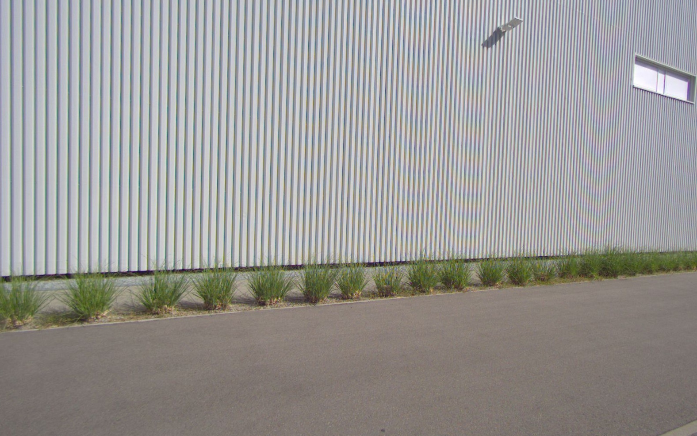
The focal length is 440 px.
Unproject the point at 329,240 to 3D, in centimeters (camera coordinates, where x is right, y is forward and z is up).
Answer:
(-41, 936, -46)

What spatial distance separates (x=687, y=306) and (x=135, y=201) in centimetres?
963

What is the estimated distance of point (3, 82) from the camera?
21.4ft

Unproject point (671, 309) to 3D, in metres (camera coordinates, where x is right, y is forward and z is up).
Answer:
(5.26, 7.16, -1.44)

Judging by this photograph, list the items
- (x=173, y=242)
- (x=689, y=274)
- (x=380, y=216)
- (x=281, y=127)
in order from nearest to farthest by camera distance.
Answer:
(x=173, y=242) → (x=281, y=127) → (x=380, y=216) → (x=689, y=274)

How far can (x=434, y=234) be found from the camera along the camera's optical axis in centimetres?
1089

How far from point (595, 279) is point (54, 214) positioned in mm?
10508

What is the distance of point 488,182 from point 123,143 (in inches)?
347

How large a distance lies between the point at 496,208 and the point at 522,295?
4.77 meters

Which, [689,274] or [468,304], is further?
[689,274]

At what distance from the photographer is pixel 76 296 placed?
4.96 m

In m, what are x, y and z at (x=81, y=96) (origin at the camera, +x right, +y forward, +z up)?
(-4.32, 6.98, 1.88)

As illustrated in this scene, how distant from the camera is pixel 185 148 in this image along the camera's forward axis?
25.7 feet

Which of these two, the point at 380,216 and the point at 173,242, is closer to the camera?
the point at 173,242

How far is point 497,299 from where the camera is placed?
722 cm

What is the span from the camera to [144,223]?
299 inches

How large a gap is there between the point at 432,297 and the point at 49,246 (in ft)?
20.6

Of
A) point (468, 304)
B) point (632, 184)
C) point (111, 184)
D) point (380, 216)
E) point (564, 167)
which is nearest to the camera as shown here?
point (468, 304)

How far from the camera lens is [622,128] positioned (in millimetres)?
14874

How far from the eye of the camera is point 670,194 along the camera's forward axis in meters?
16.7

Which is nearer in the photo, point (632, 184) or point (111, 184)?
point (111, 184)

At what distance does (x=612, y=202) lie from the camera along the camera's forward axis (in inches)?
579

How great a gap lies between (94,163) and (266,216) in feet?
10.2
